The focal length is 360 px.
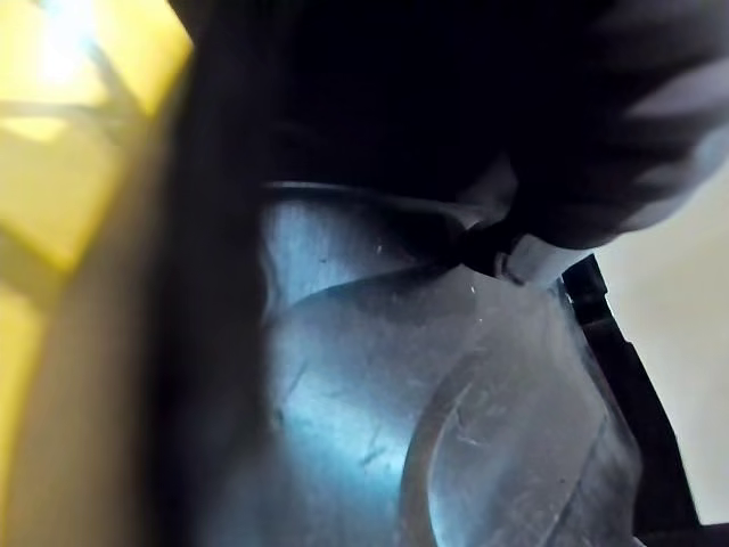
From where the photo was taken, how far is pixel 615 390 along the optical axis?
0.450 feet

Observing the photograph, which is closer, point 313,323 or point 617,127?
point 617,127

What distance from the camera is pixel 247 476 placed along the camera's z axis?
0.06m

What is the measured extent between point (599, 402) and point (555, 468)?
0.137ft

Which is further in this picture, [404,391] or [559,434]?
[559,434]

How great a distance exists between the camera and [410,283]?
9.6 cm

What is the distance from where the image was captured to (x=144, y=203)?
61 millimetres

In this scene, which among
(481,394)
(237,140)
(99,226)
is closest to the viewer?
(99,226)

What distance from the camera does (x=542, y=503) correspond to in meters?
0.10

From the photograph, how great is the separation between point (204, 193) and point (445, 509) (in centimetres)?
8.4

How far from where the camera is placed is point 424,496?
0.08 m

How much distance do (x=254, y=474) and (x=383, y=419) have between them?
2.8cm

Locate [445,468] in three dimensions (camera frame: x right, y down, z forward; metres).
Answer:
(0.017, 0.040, 0.082)

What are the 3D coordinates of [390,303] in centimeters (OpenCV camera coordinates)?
(0.5, 0.2, 9.2)

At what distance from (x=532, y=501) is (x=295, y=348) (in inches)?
3.01

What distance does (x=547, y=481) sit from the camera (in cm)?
10.1

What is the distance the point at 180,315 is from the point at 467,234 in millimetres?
73

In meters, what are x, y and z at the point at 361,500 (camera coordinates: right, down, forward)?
(-0.002, 0.040, 0.070)

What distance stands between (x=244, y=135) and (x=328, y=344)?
0.159 feet

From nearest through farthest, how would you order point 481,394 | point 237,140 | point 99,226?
point 99,226 → point 237,140 → point 481,394

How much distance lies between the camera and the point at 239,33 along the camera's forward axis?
0.07 meters

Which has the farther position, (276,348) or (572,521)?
(572,521)

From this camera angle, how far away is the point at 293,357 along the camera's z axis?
0.242 feet
